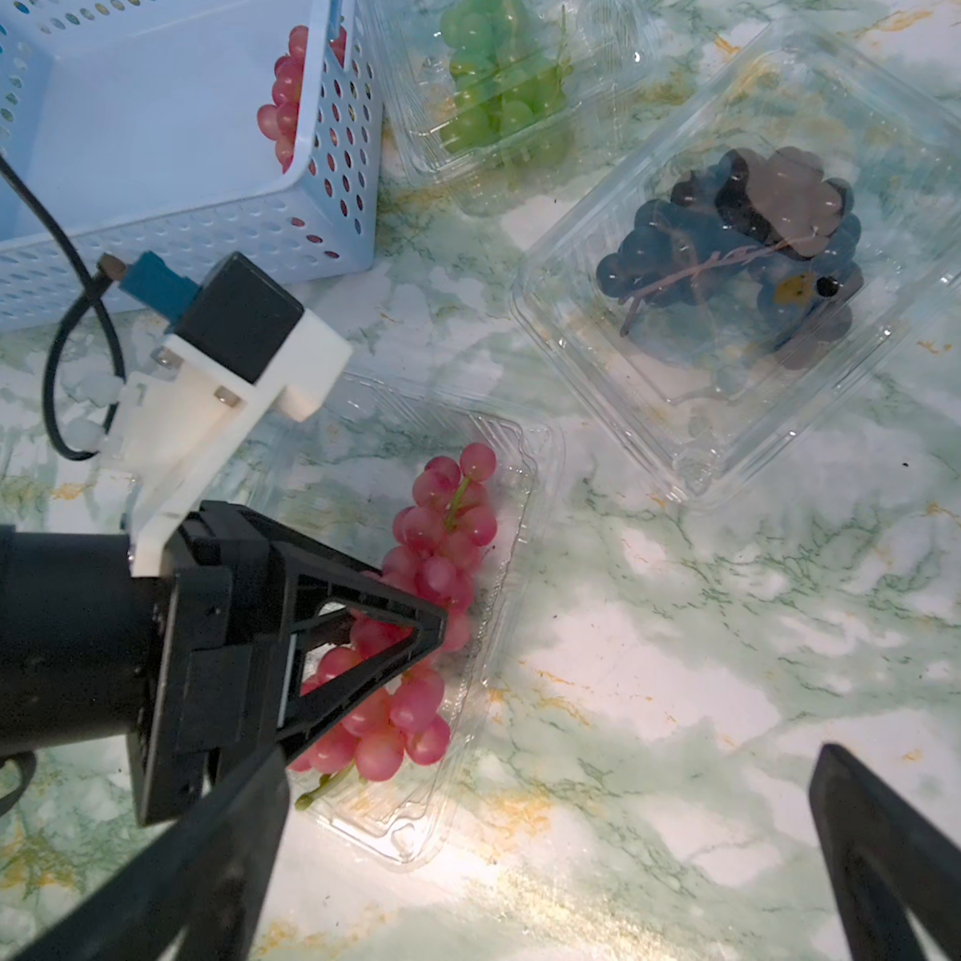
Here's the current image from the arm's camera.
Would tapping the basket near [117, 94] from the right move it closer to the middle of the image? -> no
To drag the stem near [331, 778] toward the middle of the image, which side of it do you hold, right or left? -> right
